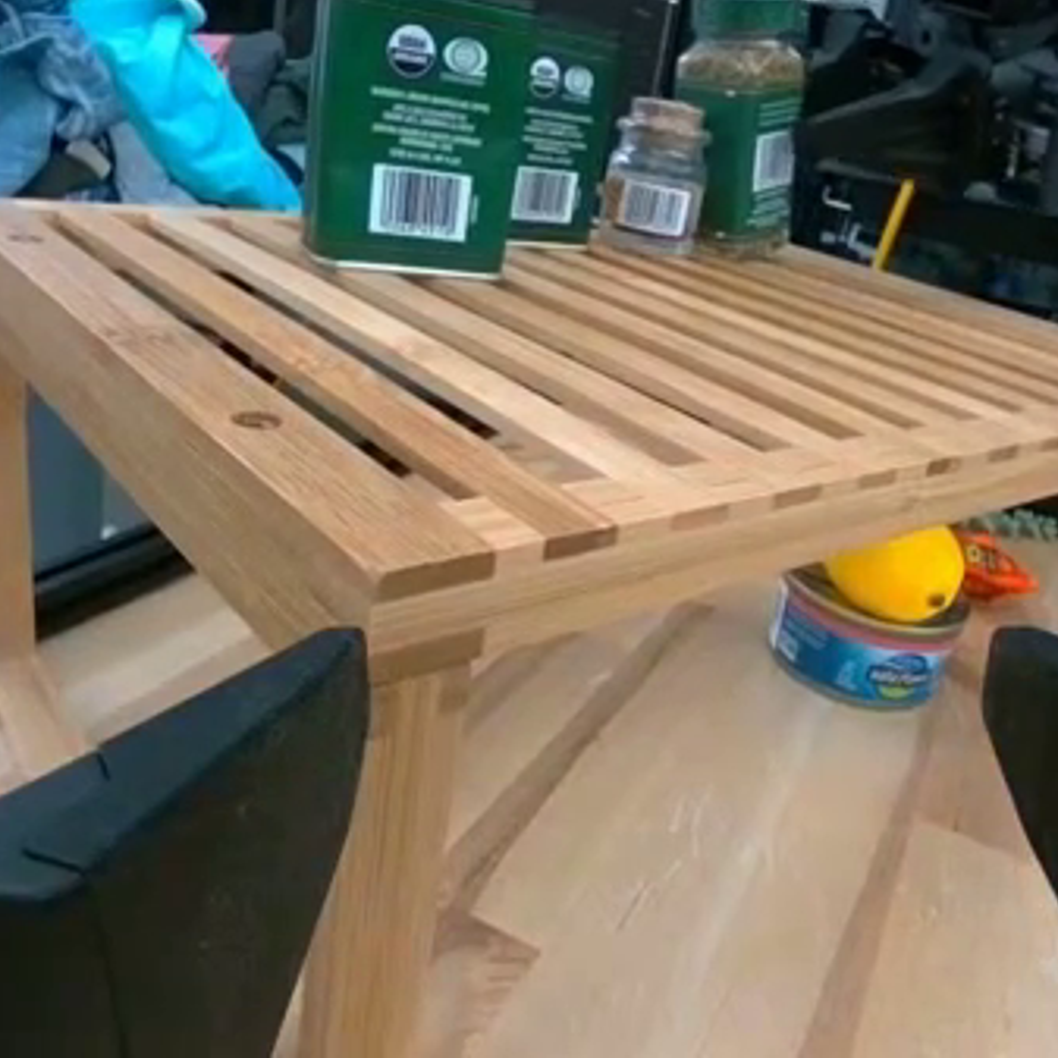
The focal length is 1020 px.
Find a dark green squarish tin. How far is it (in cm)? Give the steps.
Location: (425, 39)
Edges: (312, 108), (522, 129)
Span in pixels = sqrt((522 - 312)^2 + (129 - 108)^2) = 211 px
Real span: about 6.1 cm
Depth = focal length * real span / span in pixels = 1020 * 6.1 / 211 = 29.5 cm
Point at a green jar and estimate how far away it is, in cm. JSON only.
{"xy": [739, 73], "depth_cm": 42.7}
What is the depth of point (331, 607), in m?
0.144
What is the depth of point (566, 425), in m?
0.198
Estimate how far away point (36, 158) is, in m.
1.124
